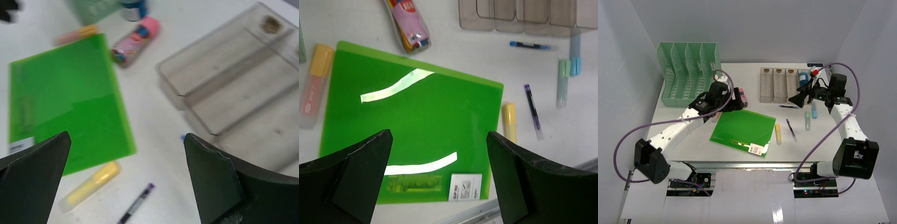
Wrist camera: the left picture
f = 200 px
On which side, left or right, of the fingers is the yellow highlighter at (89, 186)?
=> From what I can see, left.
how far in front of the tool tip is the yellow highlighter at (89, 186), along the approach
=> That'd be 3.8 centimetres.
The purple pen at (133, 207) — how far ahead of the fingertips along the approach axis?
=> Still 0.8 centimetres.
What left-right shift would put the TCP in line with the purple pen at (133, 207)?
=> Approximately 0.2 centimetres to the right.
